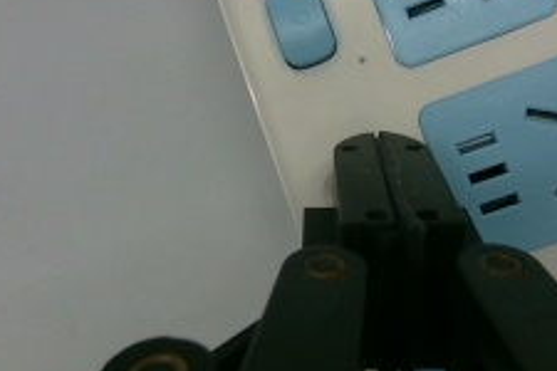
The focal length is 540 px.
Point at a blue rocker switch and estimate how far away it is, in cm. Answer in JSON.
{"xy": [300, 25], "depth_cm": 11.1}
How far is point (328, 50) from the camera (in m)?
0.111
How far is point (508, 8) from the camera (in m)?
0.106
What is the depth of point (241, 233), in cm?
14.4
